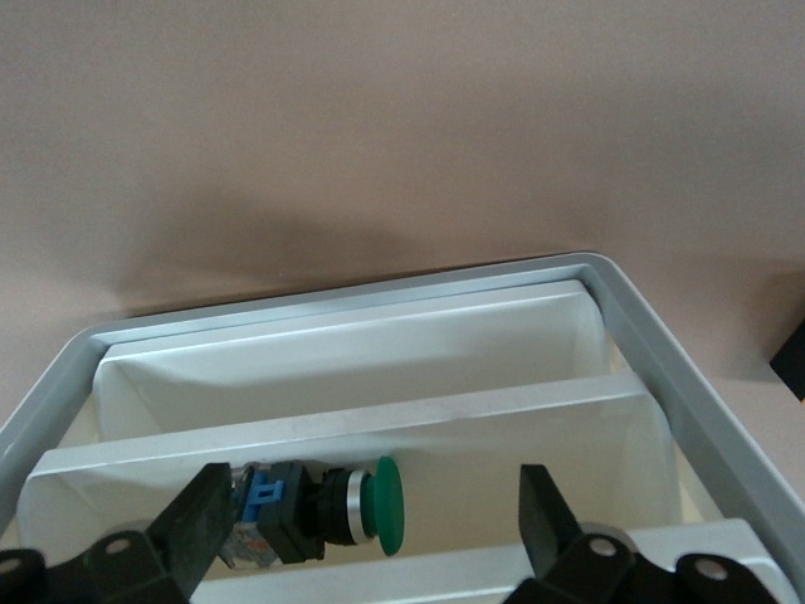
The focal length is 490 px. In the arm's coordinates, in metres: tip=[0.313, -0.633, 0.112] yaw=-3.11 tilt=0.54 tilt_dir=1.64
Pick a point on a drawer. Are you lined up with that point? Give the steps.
Drawer: at (377, 422)
Where the gripper would land: (377, 417)
Error right in the image ≈ 0.001 m
Error up in the image ≈ -0.004 m
Image right, in the arm's axes = (cos(yaw), sin(yaw)) = (cos(-3.11), sin(-3.11)) = (-1.000, -0.032)
Image up, in the arm's axes = (-sin(yaw), cos(yaw)) = (0.032, -1.000)
Move = error right × image right + error up × image up = 0.001 × (-1.000, -0.032) + (-0.004) × (0.032, -1.000) = (-0.001, 0.004) m
Goal = tip + move = (0.313, -0.633) + (-0.001, 0.004) = (0.312, -0.629) m
Length of the move = √((-0.001)² + 0.004²) = 0.004 m
Lined up (within 0.02 m)? 0.004 < 0.02, so yes
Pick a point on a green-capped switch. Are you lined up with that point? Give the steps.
Green-capped switch: at (330, 508)
Where the gripper would land: (377, 417)
Error right in the image ≈ -0.020 m
Error up in the image ≈ -0.030 m
Image right, in the arm's axes = (cos(yaw), sin(yaw)) = (cos(-3.11), sin(-3.11)) = (-1.000, -0.032)
Image up, in the arm's axes = (-sin(yaw), cos(yaw)) = (0.032, -1.000)
Move = error right × image right + error up × image up = -0.020 × (-1.000, -0.032) + (-0.030) × (0.032, -1.000) = (0.019, 0.031) m
Goal = tip + move = (0.313, -0.633) + (0.019, 0.031) = (0.332, -0.602) m
Length of the move = √(0.019² + 0.031²) = 0.036 m
Lined up (within 0.02 m)? 0.036 ≥ 0.02, so no
